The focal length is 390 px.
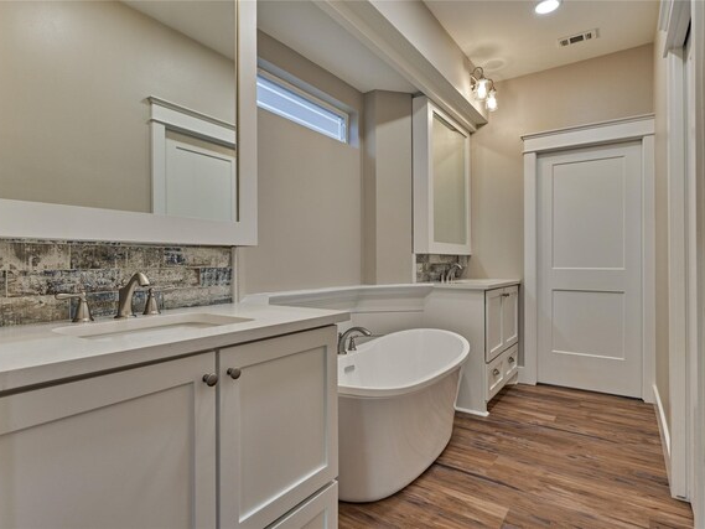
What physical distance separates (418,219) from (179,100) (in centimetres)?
204

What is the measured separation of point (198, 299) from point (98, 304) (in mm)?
366

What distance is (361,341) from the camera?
108 inches

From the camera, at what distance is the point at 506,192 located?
145 inches

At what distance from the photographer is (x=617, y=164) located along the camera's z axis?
3274mm

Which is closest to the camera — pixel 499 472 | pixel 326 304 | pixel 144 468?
pixel 144 468

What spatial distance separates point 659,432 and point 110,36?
11.4 feet

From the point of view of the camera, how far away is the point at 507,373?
10.8 feet

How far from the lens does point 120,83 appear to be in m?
1.19

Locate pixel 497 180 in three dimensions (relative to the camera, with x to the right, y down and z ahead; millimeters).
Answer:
(1352, -788, 3732)

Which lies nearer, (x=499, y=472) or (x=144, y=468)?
(x=144, y=468)

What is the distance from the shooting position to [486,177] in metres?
3.79

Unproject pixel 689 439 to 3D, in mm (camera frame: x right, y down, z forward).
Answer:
(1451, 753, 1749)

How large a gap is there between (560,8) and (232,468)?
3296 millimetres

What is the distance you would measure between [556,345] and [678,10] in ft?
8.44

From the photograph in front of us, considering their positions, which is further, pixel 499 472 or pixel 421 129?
pixel 421 129

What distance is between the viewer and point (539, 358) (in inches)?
140

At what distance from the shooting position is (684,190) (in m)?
1.82

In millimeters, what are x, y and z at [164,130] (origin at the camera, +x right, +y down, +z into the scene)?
(-638, -453, 1312)

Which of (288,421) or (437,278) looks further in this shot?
(437,278)

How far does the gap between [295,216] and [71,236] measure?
4.45ft

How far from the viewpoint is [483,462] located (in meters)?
2.15

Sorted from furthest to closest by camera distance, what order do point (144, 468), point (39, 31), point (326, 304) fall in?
1. point (326, 304)
2. point (39, 31)
3. point (144, 468)
